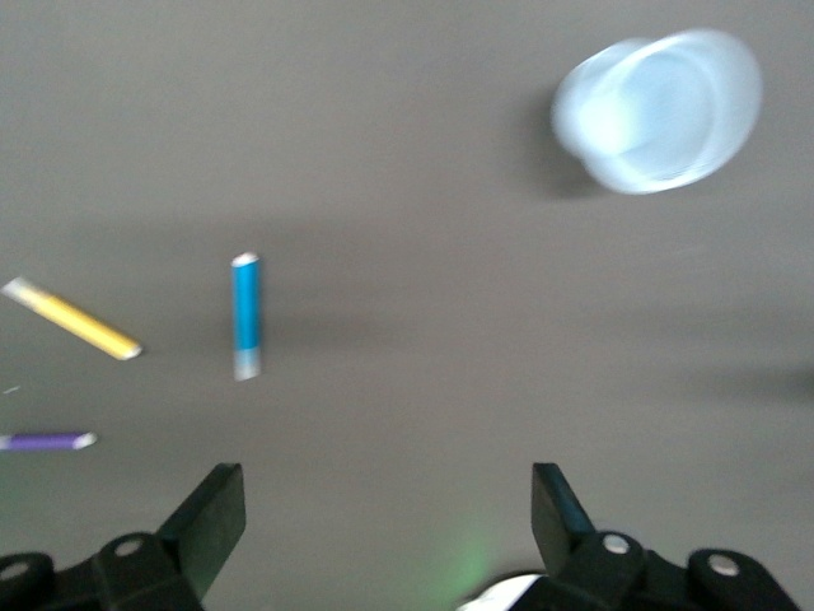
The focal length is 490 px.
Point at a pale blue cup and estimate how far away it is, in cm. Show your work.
Pixel: (654, 110)
Edge pixels: (553, 129), (762, 98)
Size in pixels = sqrt((762 - 553)**2 + (129 - 98)**2) = 211 px
Actual size ~ 15.8 cm
Distance from the camera = focal length * actual size / size in pixels = 490 * 15.8 / 211 = 36.7 cm
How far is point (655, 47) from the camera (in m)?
0.362
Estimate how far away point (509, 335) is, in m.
0.476
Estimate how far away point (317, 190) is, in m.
0.427
